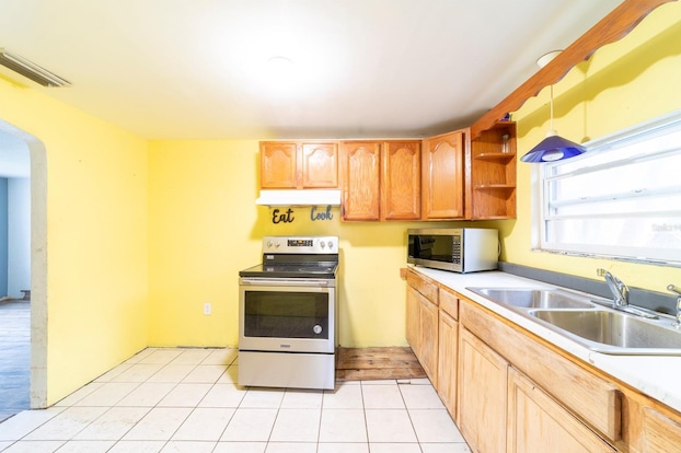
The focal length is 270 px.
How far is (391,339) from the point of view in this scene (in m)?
2.78

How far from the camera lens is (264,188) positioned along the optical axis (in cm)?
254

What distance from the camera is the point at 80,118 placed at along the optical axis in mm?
2137

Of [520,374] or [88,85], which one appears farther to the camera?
[88,85]

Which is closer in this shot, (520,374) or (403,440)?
(520,374)

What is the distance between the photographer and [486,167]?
2159mm

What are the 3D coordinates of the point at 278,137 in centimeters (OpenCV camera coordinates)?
(-64, -91, 274)

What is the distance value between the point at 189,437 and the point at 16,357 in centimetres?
242

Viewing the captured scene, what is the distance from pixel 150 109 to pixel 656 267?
10.6ft

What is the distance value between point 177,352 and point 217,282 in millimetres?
781

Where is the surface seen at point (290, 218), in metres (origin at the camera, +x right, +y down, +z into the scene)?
(-0.52, -0.08, 2.80)

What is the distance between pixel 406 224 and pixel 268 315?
5.36 ft

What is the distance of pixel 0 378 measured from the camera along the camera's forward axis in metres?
2.19

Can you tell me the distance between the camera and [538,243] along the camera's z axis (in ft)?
6.27

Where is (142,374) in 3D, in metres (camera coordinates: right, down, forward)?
(-1.70, 1.28, 2.28)

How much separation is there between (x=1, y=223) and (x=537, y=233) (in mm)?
7628

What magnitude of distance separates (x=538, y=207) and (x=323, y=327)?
181cm

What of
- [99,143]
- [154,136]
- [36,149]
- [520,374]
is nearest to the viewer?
[520,374]

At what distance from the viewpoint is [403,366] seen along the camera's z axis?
2406 millimetres

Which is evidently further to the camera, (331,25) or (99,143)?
(99,143)

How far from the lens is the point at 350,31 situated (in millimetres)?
1293

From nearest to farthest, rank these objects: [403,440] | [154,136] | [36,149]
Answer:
1. [403,440]
2. [36,149]
3. [154,136]

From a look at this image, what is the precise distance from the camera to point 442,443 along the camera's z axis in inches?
61.1
